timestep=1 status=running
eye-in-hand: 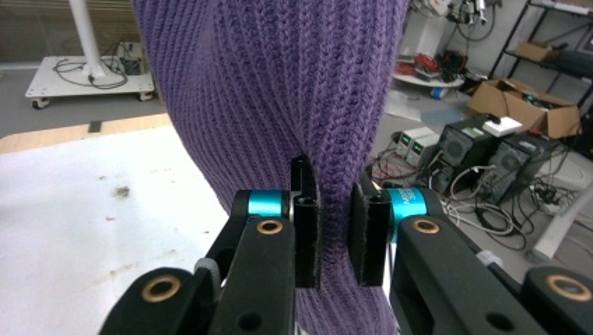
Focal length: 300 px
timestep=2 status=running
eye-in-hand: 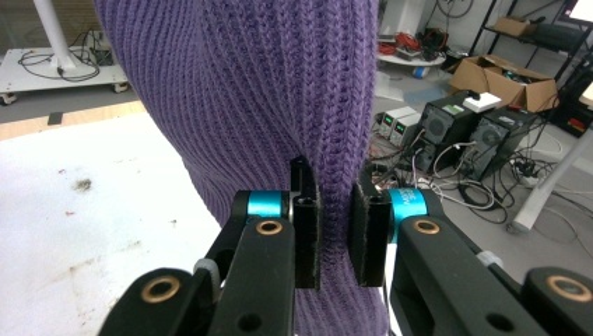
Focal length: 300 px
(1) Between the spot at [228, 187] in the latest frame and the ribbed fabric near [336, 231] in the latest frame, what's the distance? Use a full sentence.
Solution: The direct distance between the spot at [228, 187] in the latest frame and the ribbed fabric near [336, 231] in the latest frame works out to 97 millimeters.
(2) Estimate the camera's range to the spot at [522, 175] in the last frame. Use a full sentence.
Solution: The spot at [522, 175] in the last frame sits 1669 millimeters from the camera.
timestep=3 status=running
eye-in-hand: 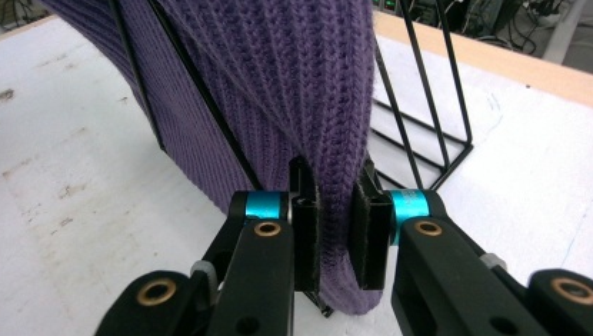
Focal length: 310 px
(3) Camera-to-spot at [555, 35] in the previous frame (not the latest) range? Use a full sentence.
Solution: The distance between the lens and the spot at [555, 35] in the previous frame (not the latest) is 2148 millimeters.
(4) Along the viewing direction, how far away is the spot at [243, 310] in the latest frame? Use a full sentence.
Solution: The spot at [243, 310] in the latest frame appears at a camera distance of 53 millimeters.
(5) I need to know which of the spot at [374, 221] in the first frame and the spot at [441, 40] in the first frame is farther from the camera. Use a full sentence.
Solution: From the camera's viewpoint, the farther of the spot at [374, 221] in the first frame and the spot at [441, 40] in the first frame is the spot at [441, 40] in the first frame.
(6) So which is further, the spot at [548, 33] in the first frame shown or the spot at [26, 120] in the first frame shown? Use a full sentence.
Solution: Between the spot at [548, 33] in the first frame shown and the spot at [26, 120] in the first frame shown, the more distant from the lens is the spot at [548, 33] in the first frame shown.
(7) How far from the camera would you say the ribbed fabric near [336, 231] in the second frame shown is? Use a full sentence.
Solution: The range from the camera to the ribbed fabric near [336, 231] in the second frame shown is 110 millimeters.
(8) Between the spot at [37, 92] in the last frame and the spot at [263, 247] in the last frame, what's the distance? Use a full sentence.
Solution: Measured in 3D, the distance from the spot at [37, 92] in the last frame to the spot at [263, 247] in the last frame is 418 millimeters.
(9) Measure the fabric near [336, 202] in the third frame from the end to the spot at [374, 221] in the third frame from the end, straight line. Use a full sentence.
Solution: Taking depth into account, the fabric near [336, 202] in the third frame from the end and the spot at [374, 221] in the third frame from the end are 16 millimeters apart.
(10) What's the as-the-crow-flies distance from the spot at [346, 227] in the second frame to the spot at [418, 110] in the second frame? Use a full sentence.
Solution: distance from the spot at [346, 227] in the second frame to the spot at [418, 110] in the second frame is roughly 2372 millimeters
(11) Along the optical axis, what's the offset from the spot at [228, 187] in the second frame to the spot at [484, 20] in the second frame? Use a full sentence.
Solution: Taking the spot at [228, 187] in the second frame as the reference, the spot at [484, 20] in the second frame is farther away by 2475 millimeters.
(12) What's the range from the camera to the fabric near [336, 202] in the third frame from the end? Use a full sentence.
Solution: The fabric near [336, 202] in the third frame from the end is at a depth of 100 millimeters.
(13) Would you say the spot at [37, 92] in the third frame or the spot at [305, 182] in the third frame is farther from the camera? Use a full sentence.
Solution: Between the spot at [37, 92] in the third frame and the spot at [305, 182] in the third frame, the more distant from the lens is the spot at [37, 92] in the third frame.
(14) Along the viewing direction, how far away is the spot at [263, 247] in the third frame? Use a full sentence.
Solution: Measured from the camera, the spot at [263, 247] in the third frame is 65 millimeters away.
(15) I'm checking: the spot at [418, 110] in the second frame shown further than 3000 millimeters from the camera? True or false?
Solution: false
